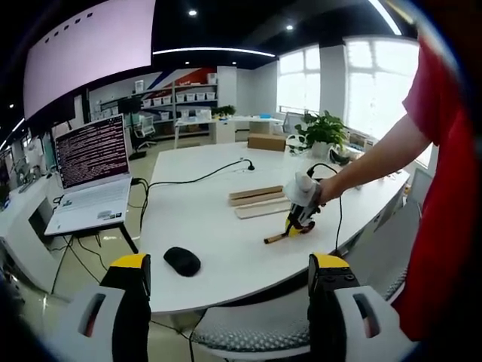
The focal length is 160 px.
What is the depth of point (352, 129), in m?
2.183
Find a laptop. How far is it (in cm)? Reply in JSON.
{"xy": [102, 173], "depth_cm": 46.5}
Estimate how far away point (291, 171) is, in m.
0.859
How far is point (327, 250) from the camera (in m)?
0.385
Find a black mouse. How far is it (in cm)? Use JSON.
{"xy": [179, 258], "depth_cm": 34.1}
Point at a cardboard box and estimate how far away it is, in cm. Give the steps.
Location: (269, 142)
Edge pixels: (247, 140), (285, 144)
Size in pixels = sqrt((285 - 247)^2 + (144 - 140)^2) = 38 px
Actual size: about 28.9 cm
Depth = focal length * actual size / size in pixels = 160 * 28.9 / 38 = 121.7 cm
